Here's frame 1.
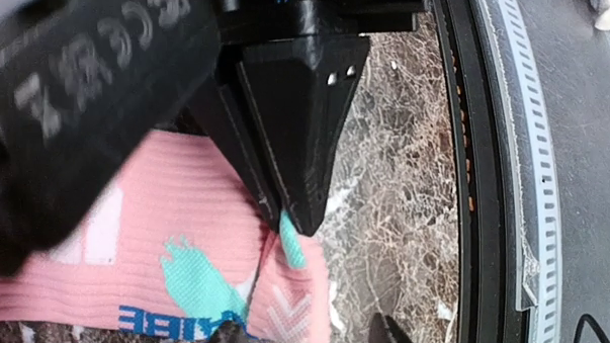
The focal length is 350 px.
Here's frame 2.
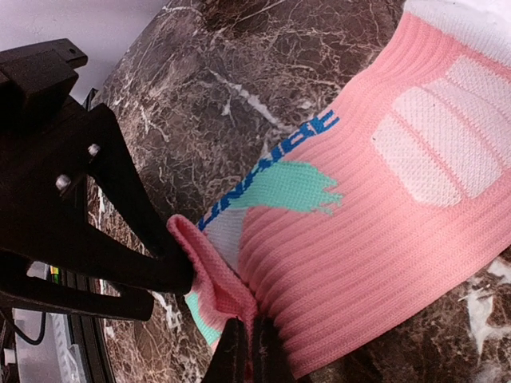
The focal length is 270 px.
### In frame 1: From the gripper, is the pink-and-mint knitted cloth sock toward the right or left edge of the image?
Left.

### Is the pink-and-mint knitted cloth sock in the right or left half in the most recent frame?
Right.

